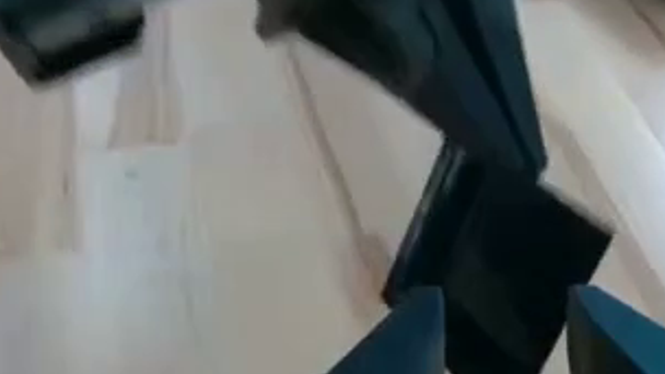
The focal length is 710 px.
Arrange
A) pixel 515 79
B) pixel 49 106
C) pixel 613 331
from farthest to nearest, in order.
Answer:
pixel 49 106 → pixel 515 79 → pixel 613 331

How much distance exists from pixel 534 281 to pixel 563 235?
0.01m

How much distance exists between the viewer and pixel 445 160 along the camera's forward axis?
0.661 ft

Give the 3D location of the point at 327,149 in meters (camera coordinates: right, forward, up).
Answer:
(-0.001, 0.321, 0.016)

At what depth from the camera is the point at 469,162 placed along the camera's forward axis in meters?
0.19

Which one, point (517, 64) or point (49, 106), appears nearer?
point (517, 64)

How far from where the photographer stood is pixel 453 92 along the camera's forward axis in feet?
0.56

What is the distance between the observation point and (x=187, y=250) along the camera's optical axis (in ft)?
0.93

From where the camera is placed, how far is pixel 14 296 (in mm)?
268

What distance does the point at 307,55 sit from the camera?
0.36 m

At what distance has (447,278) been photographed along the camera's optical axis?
203mm

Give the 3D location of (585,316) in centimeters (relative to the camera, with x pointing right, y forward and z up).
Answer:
(3.4, 9.1, -1.7)

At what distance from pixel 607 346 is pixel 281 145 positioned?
0.25 m

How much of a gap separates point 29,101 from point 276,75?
4.16 inches

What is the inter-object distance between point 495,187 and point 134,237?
0.504 ft

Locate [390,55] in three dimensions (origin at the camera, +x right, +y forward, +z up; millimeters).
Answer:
(15, 183, 33)

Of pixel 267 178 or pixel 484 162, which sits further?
pixel 267 178

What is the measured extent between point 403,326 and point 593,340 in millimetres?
24

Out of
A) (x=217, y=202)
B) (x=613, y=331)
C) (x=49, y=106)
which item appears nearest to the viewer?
(x=613, y=331)

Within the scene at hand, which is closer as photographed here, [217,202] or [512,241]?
[512,241]

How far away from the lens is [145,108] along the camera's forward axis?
0.33 meters

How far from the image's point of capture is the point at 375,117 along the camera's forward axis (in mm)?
336
